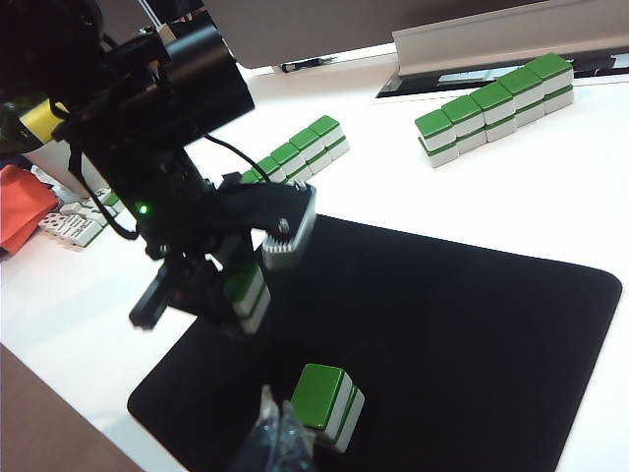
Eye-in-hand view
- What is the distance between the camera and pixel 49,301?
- 0.677 meters from the camera.
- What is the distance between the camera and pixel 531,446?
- 0.277 meters from the camera.
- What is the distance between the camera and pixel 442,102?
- 0.603 meters from the camera.
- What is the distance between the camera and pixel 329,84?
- 0.807 meters from the camera.
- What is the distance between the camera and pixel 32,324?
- 0.648 meters from the camera.
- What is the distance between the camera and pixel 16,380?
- 1.767 meters from the camera.
